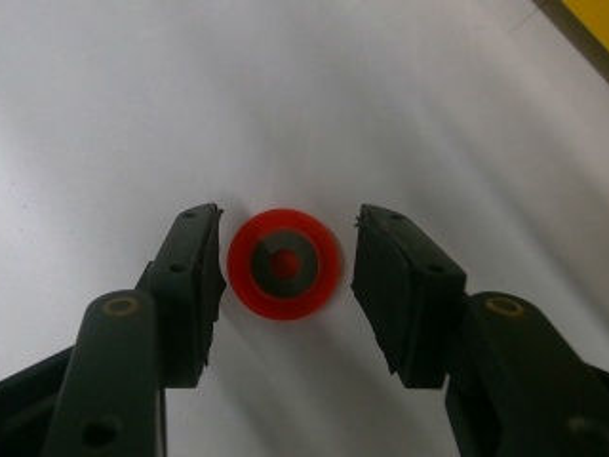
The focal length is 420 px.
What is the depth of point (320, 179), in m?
0.120
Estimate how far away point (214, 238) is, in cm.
9.4
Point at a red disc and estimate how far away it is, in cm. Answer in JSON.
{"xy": [278, 223], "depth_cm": 11.1}
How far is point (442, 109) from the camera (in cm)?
12.2
